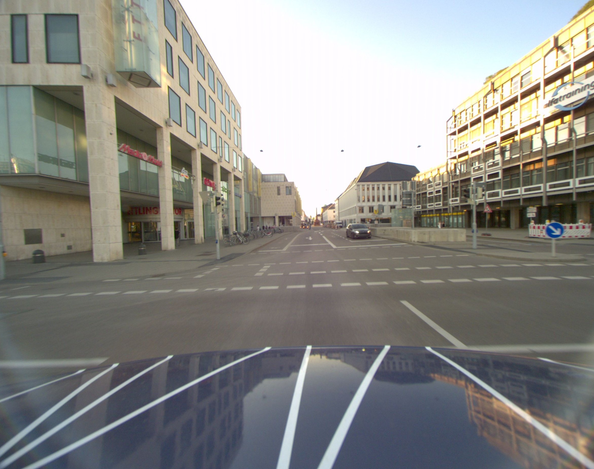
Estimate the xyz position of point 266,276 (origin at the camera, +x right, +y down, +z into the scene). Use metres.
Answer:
(-1.05, 1.47, 8.34)

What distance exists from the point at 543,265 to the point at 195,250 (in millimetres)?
19940

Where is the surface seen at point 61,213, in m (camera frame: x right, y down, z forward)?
(-15.75, -1.47, 16.50)

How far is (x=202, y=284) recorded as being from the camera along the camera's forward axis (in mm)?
7568

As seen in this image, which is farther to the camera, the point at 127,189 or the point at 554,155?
the point at 554,155

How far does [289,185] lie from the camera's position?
6724 cm

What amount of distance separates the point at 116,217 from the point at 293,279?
1163cm

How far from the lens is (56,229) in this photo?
1614cm

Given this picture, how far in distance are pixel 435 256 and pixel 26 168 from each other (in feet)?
68.2

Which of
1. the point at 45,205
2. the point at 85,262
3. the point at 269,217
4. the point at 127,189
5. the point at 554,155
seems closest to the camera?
the point at 85,262

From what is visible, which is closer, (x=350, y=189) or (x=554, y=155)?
(x=554, y=155)

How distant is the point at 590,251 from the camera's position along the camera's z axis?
10.5m

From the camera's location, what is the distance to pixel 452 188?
39.5 metres

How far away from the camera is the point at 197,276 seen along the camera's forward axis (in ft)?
29.1

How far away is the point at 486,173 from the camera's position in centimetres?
3017

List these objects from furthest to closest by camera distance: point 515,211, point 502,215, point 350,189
point 350,189, point 502,215, point 515,211

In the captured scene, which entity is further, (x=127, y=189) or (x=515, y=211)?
(x=515, y=211)

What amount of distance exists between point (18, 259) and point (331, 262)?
17.6m

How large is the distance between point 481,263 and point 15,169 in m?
22.1

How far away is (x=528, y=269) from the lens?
276 inches

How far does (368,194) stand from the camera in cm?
6650

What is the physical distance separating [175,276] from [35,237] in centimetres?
1247

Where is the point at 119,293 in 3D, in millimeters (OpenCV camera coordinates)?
(-5002, 1665, 6909)
